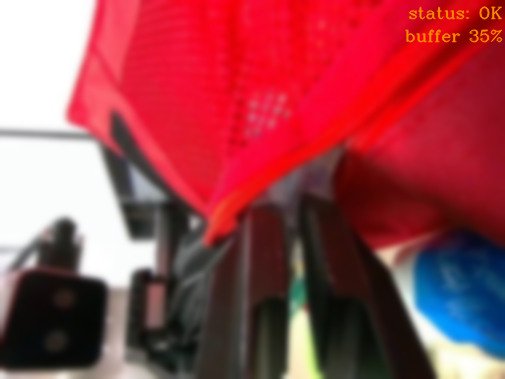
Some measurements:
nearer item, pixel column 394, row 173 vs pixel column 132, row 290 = pixel column 394, row 173
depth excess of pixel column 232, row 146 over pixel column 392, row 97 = 2.5 cm
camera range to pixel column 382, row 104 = 7.0 cm
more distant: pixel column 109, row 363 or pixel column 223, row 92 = pixel column 109, row 363
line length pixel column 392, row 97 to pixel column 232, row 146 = 4.5 cm
